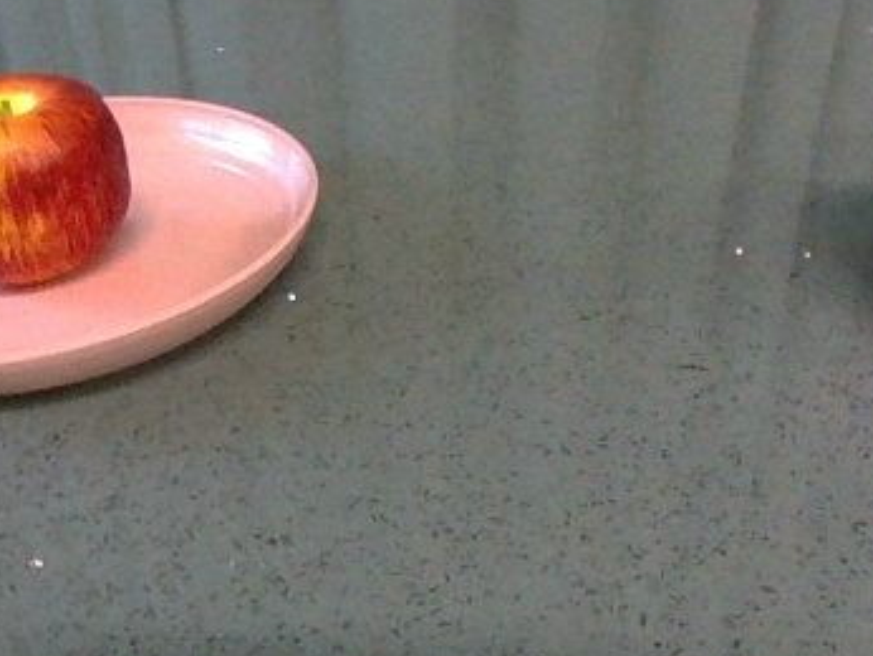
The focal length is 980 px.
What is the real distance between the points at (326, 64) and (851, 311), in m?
0.336
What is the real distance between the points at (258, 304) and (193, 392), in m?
0.042
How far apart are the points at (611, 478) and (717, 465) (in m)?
0.031
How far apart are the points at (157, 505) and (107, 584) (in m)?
0.028
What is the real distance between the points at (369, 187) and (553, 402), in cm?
16.5
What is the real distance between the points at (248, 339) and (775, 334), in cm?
17.8
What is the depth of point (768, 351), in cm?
32.6
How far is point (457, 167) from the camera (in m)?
0.445
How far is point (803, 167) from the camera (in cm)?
44.3
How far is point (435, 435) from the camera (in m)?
0.291
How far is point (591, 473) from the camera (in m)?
0.277
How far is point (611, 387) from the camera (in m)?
0.310
